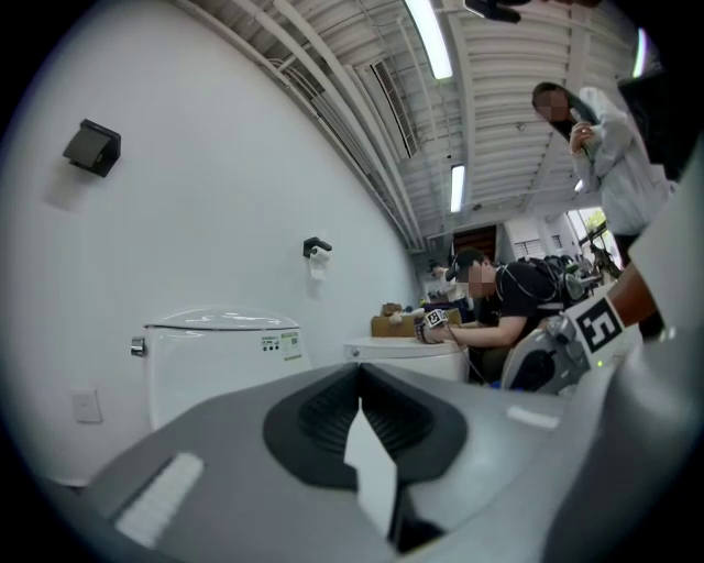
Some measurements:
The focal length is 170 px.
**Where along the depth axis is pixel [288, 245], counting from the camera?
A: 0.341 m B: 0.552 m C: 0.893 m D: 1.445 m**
C: 0.893 m

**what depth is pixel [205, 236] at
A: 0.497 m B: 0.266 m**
A: 0.497 m

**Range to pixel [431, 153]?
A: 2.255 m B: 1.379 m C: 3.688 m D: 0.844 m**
A: 2.255 m

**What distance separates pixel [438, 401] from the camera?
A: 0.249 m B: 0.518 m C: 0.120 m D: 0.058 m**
D: 0.058 m

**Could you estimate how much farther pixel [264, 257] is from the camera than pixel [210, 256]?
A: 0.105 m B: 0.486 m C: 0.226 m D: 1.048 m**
C: 0.226 m

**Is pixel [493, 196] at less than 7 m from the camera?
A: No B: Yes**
B: Yes

